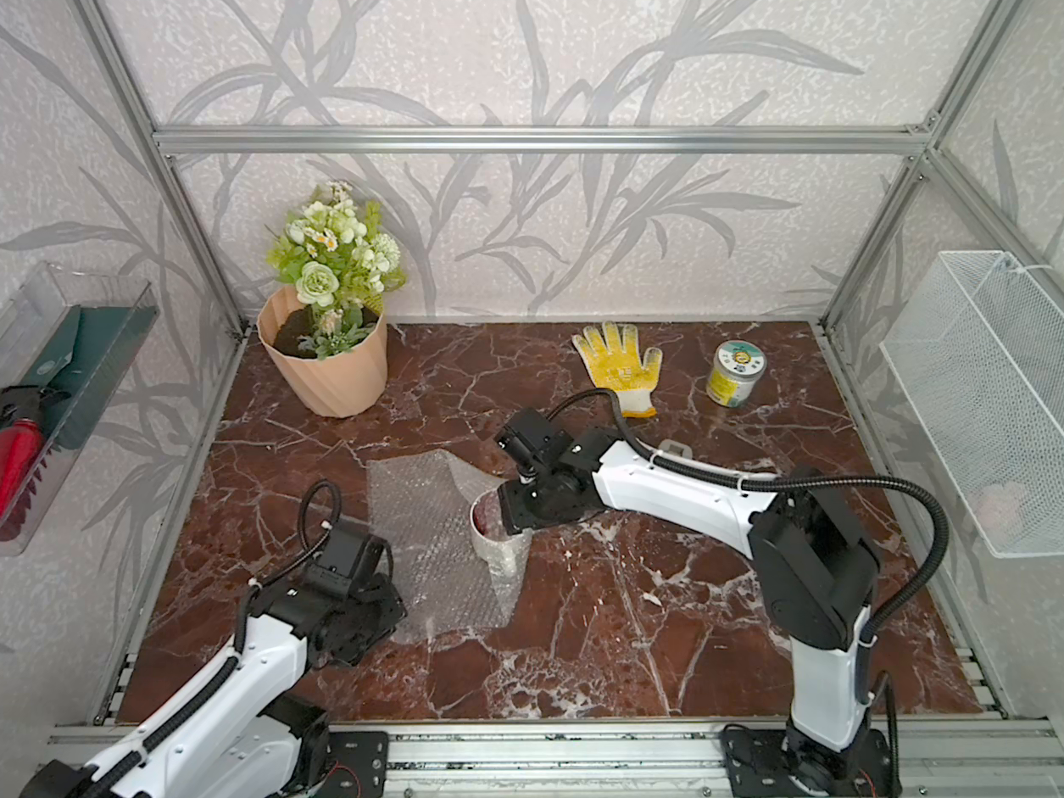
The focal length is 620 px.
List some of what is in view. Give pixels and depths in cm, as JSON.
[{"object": "dark green trowel", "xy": [80, 359], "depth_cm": 74.6}, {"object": "green white artificial flowers", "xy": [333, 248], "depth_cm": 91.7}, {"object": "beige ribbed flower pot", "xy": [347, 386], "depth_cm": 98.3}, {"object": "aluminium cage frame", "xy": [172, 144], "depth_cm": 94.9}]
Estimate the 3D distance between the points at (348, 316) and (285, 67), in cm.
37.0
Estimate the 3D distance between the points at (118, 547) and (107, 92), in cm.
64.9
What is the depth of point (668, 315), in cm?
126.5
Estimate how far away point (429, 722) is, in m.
0.79
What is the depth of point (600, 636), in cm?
85.1
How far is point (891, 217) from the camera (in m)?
1.05
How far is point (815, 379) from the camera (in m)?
1.15
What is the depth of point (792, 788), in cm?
73.3
